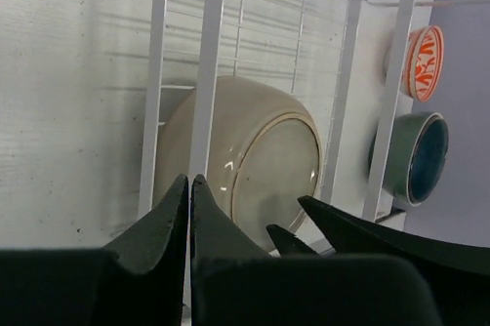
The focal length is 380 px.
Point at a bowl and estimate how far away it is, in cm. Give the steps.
Location: (413, 141)
Endpoints: (408, 203), (425, 112)
Span in the image = √((425 - 408)² + (203 - 112)²) = 93 px
True span ≈ 14.6 cm
Distance = focal length · true span / span in the image = 380 · 14.6 / 93 = 59.7 cm
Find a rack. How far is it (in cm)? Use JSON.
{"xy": [265, 12], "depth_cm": 38.5}
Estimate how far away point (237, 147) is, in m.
0.24
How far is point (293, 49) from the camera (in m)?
0.43
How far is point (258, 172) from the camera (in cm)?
25.9
